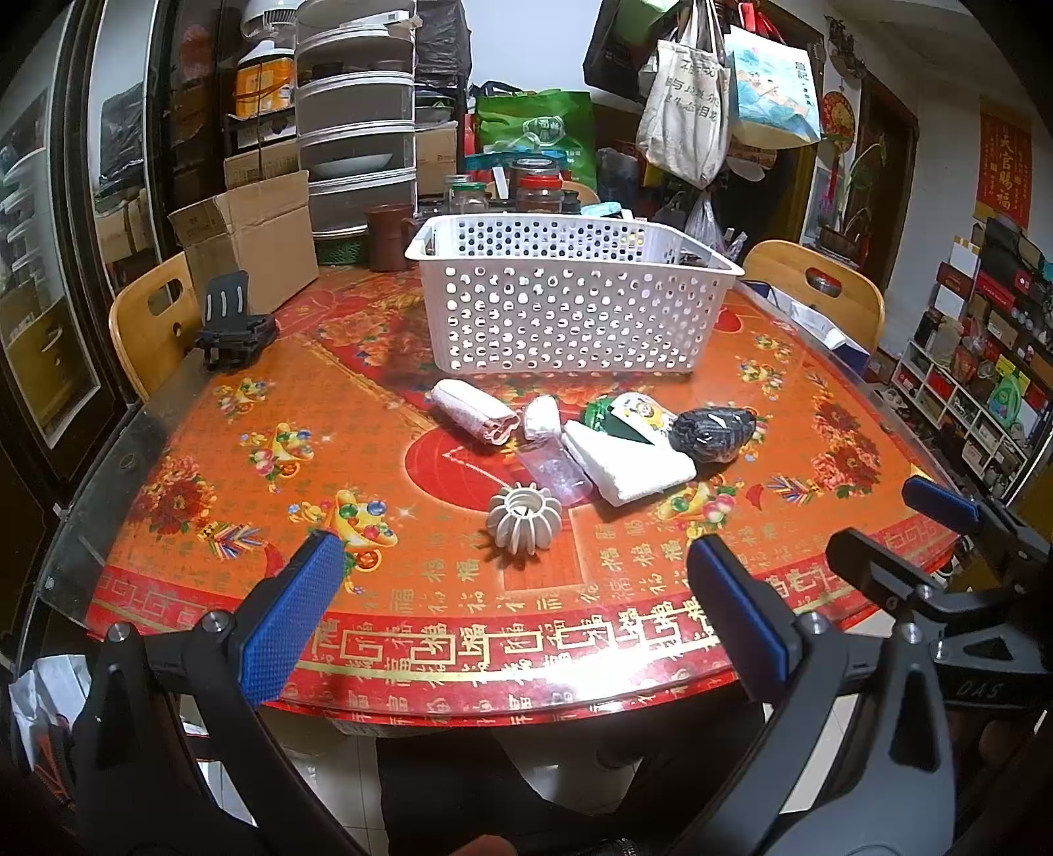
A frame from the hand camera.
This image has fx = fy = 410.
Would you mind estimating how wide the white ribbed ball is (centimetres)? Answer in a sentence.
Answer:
Edge to edge, the white ribbed ball spans 4.2 centimetres.
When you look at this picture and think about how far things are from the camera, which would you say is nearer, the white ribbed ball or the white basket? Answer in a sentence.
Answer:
Depth-wise, of the white ribbed ball and the white basket, the nearer is the white ribbed ball.
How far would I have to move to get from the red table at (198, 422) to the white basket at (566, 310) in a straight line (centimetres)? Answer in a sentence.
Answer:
The distance separating the red table and the white basket is roughly 37.4 centimetres.
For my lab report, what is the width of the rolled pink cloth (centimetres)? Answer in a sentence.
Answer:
A gripper closing on the rolled pink cloth needs an opening of about 3.4 centimetres.
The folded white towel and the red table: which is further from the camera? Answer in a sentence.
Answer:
Comparing how far the folded white towel and the red table are from the camera, the farther is the red table.
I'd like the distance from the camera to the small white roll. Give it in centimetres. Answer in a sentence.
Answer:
The camera is separated from the small white roll by 30.1 centimetres.
